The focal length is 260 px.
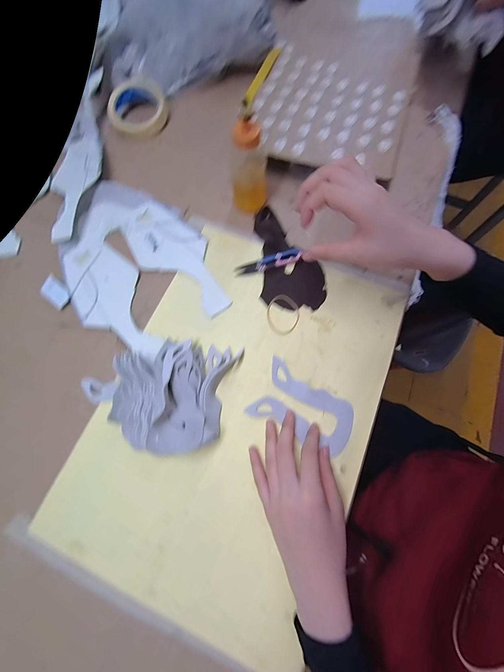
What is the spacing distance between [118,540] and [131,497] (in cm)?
4.1

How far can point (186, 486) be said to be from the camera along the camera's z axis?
304mm

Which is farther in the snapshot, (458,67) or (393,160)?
(458,67)

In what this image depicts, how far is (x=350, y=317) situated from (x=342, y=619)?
11.94 inches

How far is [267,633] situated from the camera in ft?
0.844

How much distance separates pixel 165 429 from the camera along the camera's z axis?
0.287 meters

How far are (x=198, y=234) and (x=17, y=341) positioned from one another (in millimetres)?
287

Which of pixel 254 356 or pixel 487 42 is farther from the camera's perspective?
pixel 487 42

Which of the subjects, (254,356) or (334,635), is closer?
(334,635)

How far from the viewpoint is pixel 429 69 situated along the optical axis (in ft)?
2.004

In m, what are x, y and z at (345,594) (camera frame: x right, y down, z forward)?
(0.083, 0.228, 0.234)

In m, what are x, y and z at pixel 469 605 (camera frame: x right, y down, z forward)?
(0.169, 0.209, 0.205)

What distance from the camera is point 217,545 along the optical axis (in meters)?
0.287

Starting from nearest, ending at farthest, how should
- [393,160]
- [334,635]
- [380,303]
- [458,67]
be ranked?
[334,635] → [380,303] → [393,160] → [458,67]

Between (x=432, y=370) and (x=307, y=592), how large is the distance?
0.643 m

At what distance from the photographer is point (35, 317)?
369 millimetres

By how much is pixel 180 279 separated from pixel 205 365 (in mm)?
133

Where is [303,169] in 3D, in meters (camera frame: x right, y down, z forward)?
(0.078, -0.251, 0.398)

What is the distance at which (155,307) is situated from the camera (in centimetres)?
37.1

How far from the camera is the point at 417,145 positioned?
1.419 feet

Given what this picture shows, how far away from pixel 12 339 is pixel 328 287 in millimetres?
436

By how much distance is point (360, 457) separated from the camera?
0.980 ft

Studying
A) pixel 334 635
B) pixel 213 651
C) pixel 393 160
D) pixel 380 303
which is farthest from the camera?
pixel 393 160
